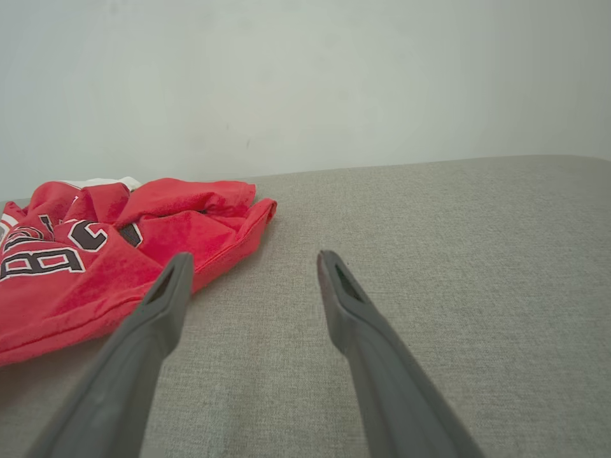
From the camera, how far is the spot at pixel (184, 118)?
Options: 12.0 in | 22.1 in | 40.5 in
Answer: 22.1 in
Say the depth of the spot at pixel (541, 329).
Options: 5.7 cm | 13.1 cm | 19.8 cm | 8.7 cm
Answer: 19.8 cm
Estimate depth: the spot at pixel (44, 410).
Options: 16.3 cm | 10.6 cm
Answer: 16.3 cm
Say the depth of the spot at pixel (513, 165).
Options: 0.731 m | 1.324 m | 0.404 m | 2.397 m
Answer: 0.404 m
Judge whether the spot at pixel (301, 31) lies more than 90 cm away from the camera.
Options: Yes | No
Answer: No
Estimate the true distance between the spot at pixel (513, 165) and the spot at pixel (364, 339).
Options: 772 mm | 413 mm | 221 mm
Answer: 413 mm
